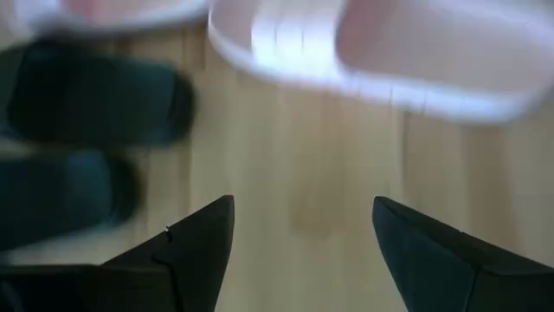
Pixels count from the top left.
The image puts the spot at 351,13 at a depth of nine inches.
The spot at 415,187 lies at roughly eight inches from the camera.
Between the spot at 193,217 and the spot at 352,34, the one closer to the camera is the spot at 193,217.
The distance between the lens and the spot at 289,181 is nine inches.
